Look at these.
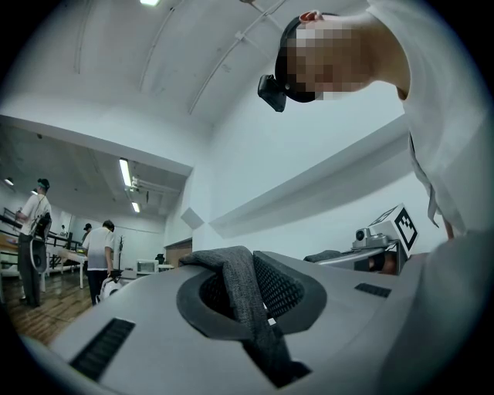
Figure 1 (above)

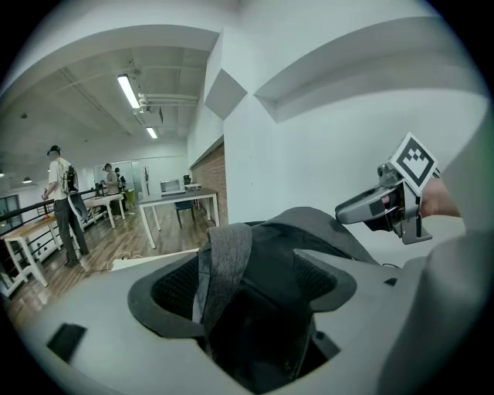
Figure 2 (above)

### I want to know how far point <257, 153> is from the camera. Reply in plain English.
The depth is 0.616 metres.

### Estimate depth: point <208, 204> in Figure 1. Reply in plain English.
The depth is 1.189 metres.

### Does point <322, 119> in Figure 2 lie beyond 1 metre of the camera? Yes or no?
No

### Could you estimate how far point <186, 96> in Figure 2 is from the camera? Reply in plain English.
It's 2.022 metres away.

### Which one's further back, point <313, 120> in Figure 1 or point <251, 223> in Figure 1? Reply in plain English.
Looks like point <251, 223> in Figure 1.

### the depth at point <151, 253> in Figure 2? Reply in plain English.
About 1.508 metres.

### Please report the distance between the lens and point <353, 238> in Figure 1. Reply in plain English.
Somewhere near 0.360 metres.

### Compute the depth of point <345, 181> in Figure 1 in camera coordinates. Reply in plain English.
0.432 metres.

